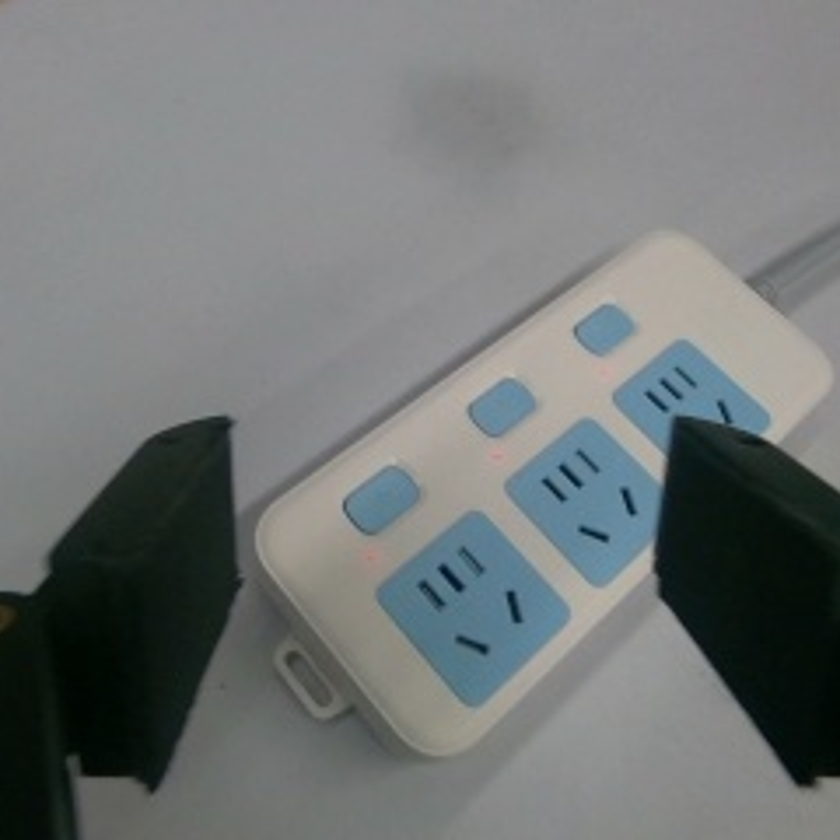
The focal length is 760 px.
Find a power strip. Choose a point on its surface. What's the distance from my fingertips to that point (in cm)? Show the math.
Where the fingertips would meet: pixel (446, 470), depth ≈ 11.4 cm
Power strip: pixel (547, 481), depth ≈ 19.3 cm
Ahead = object depth − fingertip depth = 19.3 − 11.4 = 7.9 cm
Right of the fingertips ≈ 3.2 cm
Down from the fingertips ≈ 0.8 cm
Distance = √(ahead² + right² + down²) = √(7.9² + 3.2² + 0.8²) = 8.6 cm
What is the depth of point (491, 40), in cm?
31.5
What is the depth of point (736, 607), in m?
0.085
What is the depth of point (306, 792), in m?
0.180
